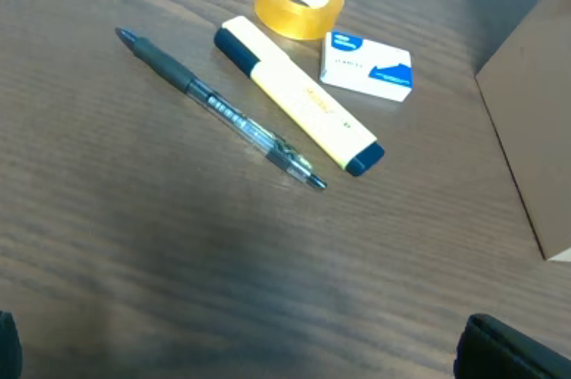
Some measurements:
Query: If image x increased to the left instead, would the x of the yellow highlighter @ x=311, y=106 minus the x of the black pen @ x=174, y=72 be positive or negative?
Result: Negative.
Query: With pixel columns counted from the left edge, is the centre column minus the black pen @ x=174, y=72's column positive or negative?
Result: Positive.
